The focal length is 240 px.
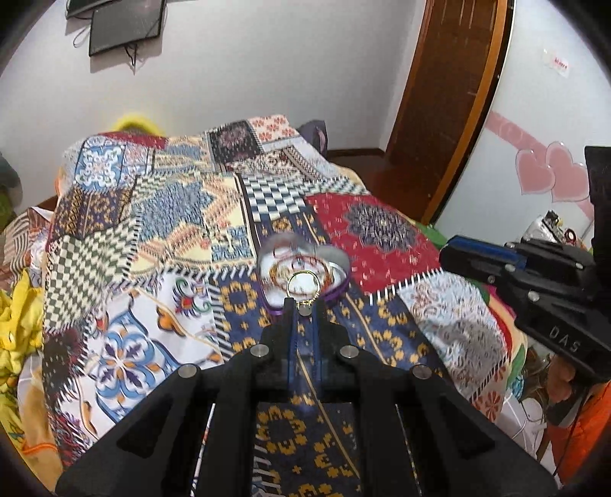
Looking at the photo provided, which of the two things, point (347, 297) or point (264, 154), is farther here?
point (264, 154)

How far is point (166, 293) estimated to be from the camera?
0.198 meters

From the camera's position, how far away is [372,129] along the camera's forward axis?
6.228 feet

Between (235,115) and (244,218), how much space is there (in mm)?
1241

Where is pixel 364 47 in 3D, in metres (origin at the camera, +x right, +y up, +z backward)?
(0.425, 1.453, -1.220)

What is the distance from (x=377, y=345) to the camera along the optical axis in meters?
0.207

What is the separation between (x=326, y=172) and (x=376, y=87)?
160.8 cm

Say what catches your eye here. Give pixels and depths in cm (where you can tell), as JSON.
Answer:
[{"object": "patchwork bedspread", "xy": [160, 237], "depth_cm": 26.5}, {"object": "purple heart-shaped tin", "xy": [338, 263], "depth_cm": 24.6}, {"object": "gold ring", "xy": [303, 285]}, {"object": "wooden door", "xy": [447, 95], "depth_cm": 121.3}]

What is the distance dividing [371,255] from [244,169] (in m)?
0.420

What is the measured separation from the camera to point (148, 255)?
0.798 ft

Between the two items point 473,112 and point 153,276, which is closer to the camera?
point 153,276

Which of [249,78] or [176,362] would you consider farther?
[249,78]

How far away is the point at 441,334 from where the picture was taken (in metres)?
0.206

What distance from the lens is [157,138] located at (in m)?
0.584

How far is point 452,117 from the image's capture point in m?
1.243

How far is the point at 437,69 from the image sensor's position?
3.903 ft

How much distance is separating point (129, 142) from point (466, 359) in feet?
2.629

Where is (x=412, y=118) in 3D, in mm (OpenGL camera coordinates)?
(891, 1072, -1614)
